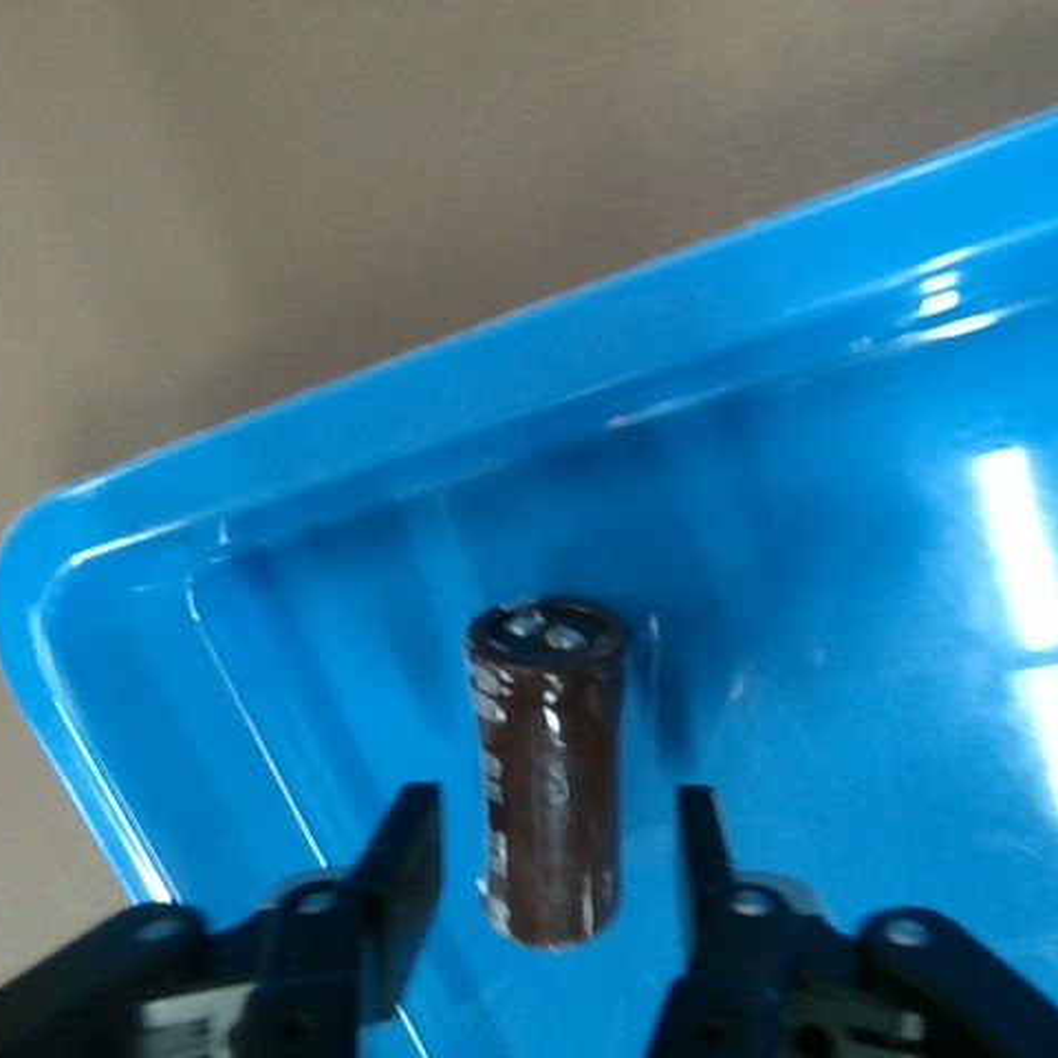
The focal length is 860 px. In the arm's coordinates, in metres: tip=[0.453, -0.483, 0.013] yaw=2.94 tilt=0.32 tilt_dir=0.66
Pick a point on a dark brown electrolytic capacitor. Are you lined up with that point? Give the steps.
Dark brown electrolytic capacitor: at (549, 772)
Spot straight below the gripper: (555, 861)
Gap right in the picture ~ 0.002 m
Gap up in the picture ~ 0.024 m
Picture right, in the arm's axes = (cos(yaw), sin(yaw)) = (cos(2.94), sin(2.94)) = (-0.980, 0.200)
Picture up, in the arm's axes = (-sin(yaw), cos(yaw)) = (-0.200, -0.980)
Move = gap right * picture right + gap up * picture up = 0.002 * (-0.980, 0.200) + 0.024 * (-0.200, -0.980) = (-0.007, -0.023) m
New position = tip + move = (0.453, -0.483) + (-0.007, -0.023) = (0.446, -0.506) m
Distance to move = sqrt((-0.007)**2 + (-0.023)**2) = 0.024 m
Lined up (within 0.02 m)? 0.024 >= 0.02, so no
